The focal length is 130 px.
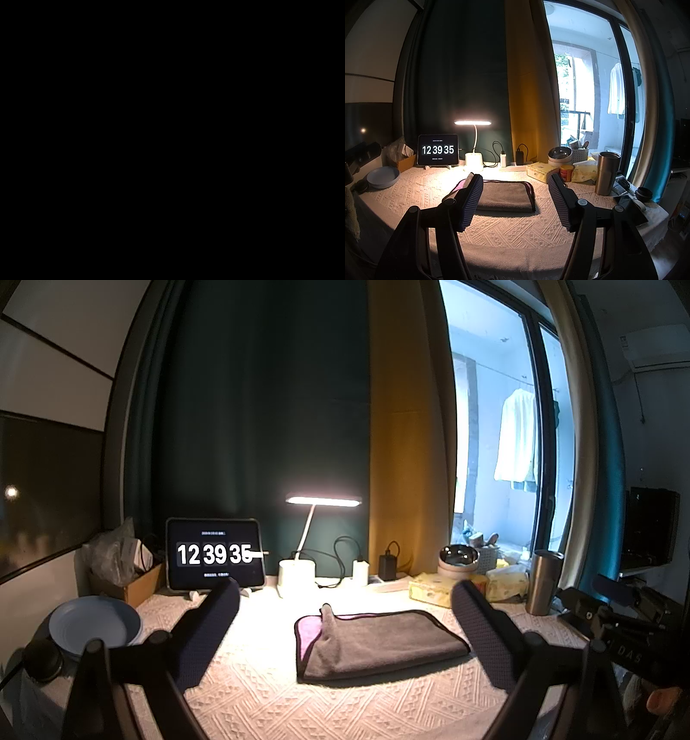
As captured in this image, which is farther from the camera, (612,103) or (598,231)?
(612,103)

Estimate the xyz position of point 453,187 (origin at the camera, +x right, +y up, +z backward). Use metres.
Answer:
(-0.248, -0.184, -0.463)

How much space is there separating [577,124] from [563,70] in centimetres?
100.9

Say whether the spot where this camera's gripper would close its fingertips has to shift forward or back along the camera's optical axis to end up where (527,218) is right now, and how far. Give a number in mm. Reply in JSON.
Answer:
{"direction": "forward", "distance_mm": 196}

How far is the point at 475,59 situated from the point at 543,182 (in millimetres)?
710

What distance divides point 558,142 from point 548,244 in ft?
1.787

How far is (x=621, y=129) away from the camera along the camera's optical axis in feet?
5.973

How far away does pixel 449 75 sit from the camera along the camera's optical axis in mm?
632

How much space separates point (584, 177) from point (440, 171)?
669mm

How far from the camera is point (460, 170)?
0.625 metres

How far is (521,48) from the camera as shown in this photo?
0.573m

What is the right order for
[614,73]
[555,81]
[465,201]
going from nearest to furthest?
[465,201] → [555,81] → [614,73]

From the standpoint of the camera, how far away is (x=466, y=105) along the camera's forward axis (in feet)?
2.200

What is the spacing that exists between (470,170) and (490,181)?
166mm

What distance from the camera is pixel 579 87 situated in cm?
202.0

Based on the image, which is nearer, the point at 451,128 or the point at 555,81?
the point at 555,81

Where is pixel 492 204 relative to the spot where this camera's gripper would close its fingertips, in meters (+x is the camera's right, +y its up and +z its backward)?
(-0.070, -0.150, -0.224)

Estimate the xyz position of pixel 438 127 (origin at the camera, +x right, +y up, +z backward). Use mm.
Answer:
(-460, 79, -693)

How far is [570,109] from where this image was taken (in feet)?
7.116

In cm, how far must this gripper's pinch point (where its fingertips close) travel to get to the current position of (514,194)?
34.1

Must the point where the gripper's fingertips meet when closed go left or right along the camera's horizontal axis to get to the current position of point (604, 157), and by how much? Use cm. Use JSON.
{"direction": "right", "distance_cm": 29.7}

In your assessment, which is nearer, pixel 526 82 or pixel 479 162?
pixel 526 82

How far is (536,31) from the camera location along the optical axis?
519 millimetres

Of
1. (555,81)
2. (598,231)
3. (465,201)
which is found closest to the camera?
(465,201)

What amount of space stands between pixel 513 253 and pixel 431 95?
0.837 m

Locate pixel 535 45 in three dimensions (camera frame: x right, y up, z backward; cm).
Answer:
(9.9, 48.6, -54.2)

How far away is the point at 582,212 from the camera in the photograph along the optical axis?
0.066 meters
